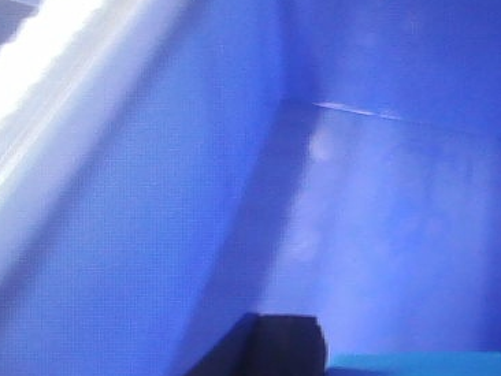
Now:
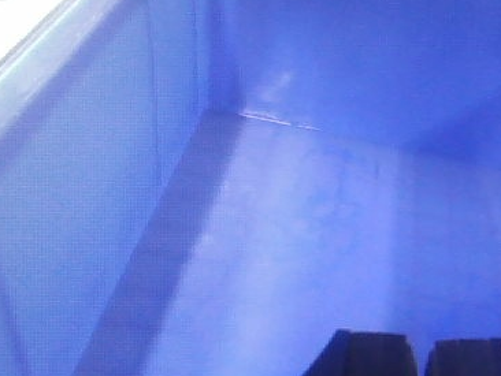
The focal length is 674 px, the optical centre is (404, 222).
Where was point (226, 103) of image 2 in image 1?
[304, 92]
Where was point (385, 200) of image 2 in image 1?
[479, 208]
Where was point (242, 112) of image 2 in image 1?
[322, 102]
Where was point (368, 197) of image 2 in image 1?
[460, 205]
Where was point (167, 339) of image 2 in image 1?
out of view
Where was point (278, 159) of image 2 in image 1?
[360, 160]
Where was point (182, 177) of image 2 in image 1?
[257, 189]
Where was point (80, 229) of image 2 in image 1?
[136, 298]
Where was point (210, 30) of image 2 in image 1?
[282, 19]
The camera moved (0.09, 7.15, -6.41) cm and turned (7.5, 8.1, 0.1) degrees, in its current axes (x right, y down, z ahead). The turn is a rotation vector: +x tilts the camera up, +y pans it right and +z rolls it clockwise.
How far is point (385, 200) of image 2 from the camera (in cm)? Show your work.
Match in image 1: (479, 208)
Lens distortion: small
Corrected for the turn = (479, 208) rotated by (-7.5, -8.1, -0.1) degrees = (383, 296)
Disparity in y = 296 - 200 = 96 px
Pixels from centre = 296 - 222 = 74 px
Depth = (focal length * move down - pixels from centre * move ahead) / disparity = (674 * 7.15 - 74 * (-6.41)) / 96 = (4819.1 - (-474.34)) / 96 = 5293.44 / 96 = 55.1 cm
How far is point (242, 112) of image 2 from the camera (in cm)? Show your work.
Match in image 1: (322, 102)
Lens distortion: small
Corrected for the turn = (322, 102) rotated by (-7.5, -8.1, -0.1) degrees = (225, 190)
Disparity in y = 190 - 112 = 78 px
Pixels from centre = 190 - 222 = -32 px
Depth = (focal length * move down - pixels from centre * move ahead) / disparity = (674 * 7.15 - (-32) * (-6.41)) / 78 = (4819.1 - 205.12) / 78 = 4613.98 / 78 = 59.2 cm
